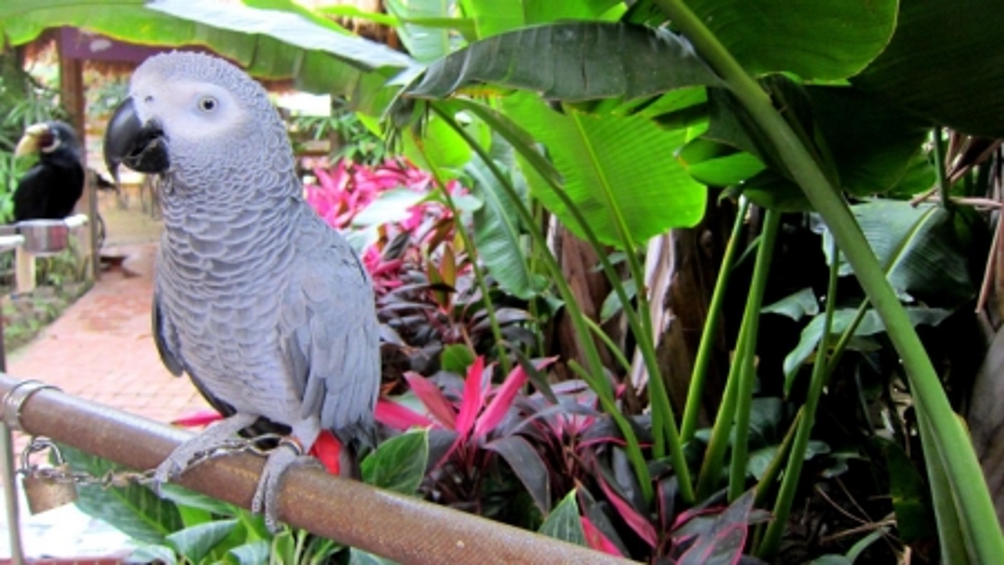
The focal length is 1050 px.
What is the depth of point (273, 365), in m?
0.576
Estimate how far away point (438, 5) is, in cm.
81.8
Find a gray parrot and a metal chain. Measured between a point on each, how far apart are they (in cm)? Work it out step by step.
Gray parrot: pixel (248, 266), depth ≈ 55.6 cm
Metal chain: pixel (132, 474), depth ≈ 61.0 cm
Offset in the image plane ≈ 14.4 cm
Depth offset = 61.0 − 55.6 = 5.4 cm
Distance = √(offset in the image plane² + depth offset²) = √(14.4² + 5.4²) = 15.4 cm
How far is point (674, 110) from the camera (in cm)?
58.2
